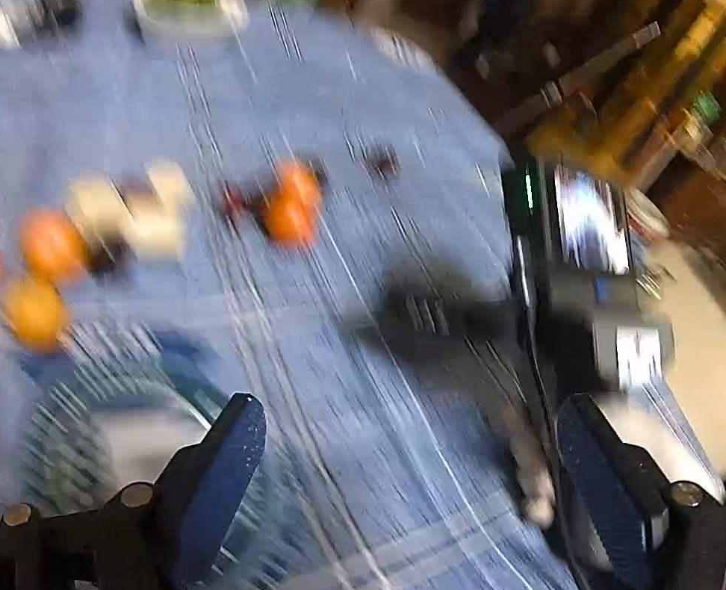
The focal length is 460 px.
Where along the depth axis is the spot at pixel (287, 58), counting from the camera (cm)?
51.9 cm
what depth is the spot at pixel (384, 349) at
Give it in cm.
28.0 cm
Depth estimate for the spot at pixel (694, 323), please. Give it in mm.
2282 mm
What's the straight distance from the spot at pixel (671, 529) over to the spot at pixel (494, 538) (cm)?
17.9 cm
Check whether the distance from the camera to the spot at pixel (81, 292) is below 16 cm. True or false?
False
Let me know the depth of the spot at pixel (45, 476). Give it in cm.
15.2 cm
